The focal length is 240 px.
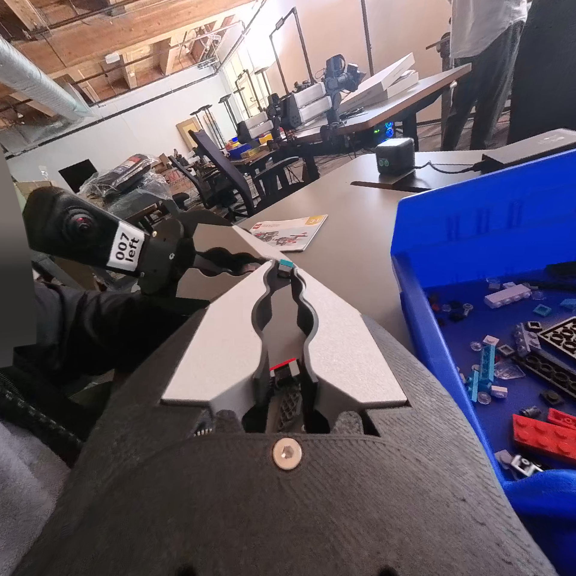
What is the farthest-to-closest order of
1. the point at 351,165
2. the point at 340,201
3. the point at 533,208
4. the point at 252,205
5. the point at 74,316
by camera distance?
the point at 252,205
the point at 351,165
the point at 340,201
the point at 74,316
the point at 533,208

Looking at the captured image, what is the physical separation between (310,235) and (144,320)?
30.7 centimetres

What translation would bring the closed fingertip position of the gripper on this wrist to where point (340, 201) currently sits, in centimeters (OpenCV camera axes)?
(11.9, -17.7, 38.3)

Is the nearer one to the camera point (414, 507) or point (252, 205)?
point (414, 507)

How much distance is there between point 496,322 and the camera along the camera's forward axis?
20.7 cm

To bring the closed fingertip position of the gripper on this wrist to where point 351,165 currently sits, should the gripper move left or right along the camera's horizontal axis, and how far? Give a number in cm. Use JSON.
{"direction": "right", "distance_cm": 18.4}

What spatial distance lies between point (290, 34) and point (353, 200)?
4992 mm

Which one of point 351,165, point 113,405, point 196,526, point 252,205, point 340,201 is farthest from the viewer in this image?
point 252,205

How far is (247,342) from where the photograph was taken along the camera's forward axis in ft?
0.27

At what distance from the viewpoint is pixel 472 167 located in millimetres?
400

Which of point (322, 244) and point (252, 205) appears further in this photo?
point (252, 205)

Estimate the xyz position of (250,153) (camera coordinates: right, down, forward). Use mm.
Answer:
(-369, -1326, 2386)

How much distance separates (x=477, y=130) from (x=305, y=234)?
2374 millimetres

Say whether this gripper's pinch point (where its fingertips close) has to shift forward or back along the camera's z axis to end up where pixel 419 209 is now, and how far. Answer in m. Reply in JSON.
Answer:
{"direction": "forward", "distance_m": 0.072}

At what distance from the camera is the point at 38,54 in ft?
11.58

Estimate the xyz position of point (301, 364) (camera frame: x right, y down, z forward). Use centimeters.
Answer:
(1.3, 7.9, 24.8)

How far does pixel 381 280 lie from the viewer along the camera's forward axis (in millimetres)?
301

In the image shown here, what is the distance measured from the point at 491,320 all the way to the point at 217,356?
9.46 inches

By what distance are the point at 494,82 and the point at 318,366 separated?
2.65m

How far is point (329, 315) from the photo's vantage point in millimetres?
95

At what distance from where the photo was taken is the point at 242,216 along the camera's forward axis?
3200 mm

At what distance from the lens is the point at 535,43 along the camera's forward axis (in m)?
0.94

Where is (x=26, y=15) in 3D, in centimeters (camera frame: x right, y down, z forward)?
(-334.1, -347.9, 308.5)

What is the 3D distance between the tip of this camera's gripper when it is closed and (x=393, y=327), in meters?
0.15

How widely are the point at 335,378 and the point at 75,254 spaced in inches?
7.99

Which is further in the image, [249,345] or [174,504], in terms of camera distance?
[249,345]

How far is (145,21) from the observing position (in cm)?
392.8
